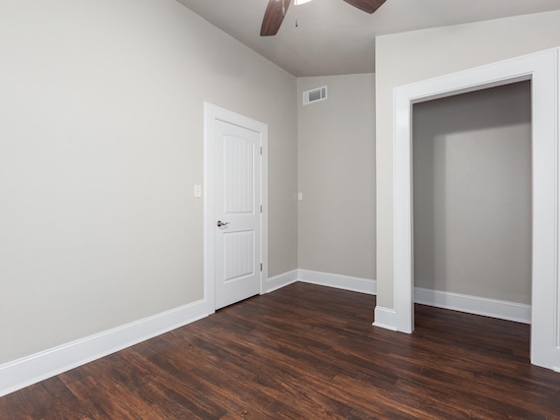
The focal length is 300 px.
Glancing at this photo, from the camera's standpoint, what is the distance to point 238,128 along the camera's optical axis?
3425 mm

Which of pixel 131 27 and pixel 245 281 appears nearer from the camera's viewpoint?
pixel 131 27

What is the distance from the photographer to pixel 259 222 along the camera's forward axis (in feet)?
12.4

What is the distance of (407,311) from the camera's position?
108 inches

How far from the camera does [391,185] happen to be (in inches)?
112

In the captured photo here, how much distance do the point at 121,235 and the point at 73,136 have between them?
0.81 m

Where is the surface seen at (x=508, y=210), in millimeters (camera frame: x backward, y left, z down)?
(-3081, -2307, -1)

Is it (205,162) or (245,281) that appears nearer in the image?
(205,162)

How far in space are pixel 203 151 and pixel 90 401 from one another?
7.16ft

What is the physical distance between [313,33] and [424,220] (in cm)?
239

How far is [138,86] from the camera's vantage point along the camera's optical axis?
2462mm

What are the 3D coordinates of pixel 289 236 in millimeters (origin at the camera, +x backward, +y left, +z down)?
(-4323, -138, 386)

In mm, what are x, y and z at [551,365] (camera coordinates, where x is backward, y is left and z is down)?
(-2137, -1896, 1087)

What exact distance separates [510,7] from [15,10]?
11.0 ft

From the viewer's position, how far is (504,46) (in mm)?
2342

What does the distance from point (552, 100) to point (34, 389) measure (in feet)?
13.0

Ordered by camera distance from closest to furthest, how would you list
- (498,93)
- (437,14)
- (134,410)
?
(134,410)
(437,14)
(498,93)

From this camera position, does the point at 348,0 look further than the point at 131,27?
No

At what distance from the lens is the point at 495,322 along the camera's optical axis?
2.99 metres

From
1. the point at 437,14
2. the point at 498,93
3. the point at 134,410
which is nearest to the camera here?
the point at 134,410

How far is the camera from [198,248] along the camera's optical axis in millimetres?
2975

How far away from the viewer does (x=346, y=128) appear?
4.04 m

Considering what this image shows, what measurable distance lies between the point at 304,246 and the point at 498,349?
2.51 meters
